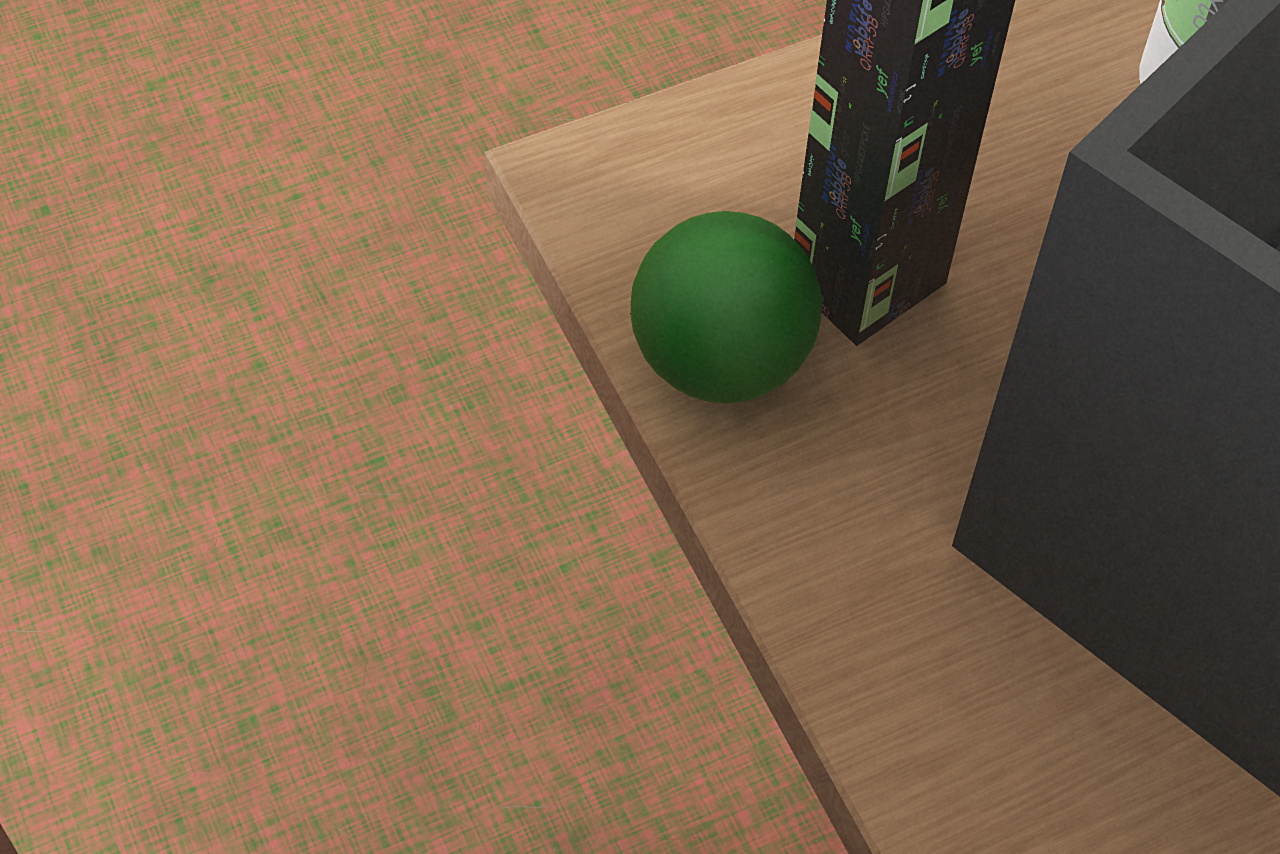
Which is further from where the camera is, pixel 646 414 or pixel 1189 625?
pixel 646 414

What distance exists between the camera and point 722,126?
87.8 centimetres

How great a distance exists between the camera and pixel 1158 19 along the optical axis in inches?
34.14

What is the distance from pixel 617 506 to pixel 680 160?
2.624ft

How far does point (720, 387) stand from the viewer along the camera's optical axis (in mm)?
771

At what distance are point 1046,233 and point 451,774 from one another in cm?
98.9

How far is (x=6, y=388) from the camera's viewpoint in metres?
1.693

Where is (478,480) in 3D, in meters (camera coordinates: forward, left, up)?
(1.659, 0.122, -0.041)

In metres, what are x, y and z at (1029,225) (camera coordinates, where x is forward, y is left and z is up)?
(0.855, -0.152, 0.079)

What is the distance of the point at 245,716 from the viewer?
155.1 centimetres

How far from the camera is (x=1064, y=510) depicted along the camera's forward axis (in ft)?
2.329

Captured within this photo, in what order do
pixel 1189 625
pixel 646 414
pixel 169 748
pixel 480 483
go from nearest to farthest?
pixel 1189 625
pixel 646 414
pixel 169 748
pixel 480 483

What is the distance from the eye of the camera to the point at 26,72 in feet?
6.109

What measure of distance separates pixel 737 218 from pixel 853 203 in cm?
4.1

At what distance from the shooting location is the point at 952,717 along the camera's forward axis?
29.23 inches

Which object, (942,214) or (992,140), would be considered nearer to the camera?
(942,214)

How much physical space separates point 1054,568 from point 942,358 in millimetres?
114
